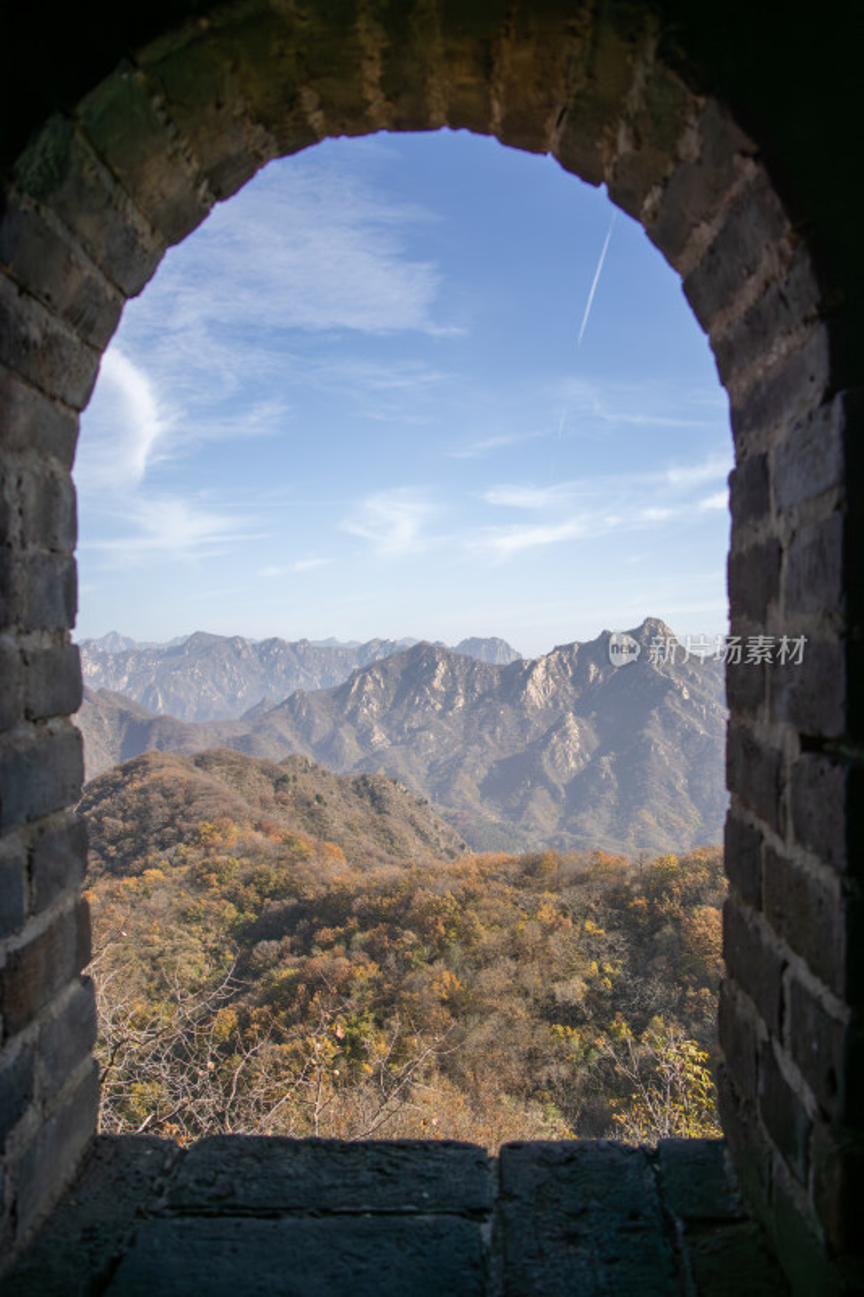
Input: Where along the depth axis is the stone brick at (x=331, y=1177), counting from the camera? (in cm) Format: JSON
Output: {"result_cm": 104.6}
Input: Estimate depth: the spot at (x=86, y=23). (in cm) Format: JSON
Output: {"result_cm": 93.3}
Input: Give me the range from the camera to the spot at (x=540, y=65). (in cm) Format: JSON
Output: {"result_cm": 97.4}
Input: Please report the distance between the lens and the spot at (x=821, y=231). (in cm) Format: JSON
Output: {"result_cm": 90.8}
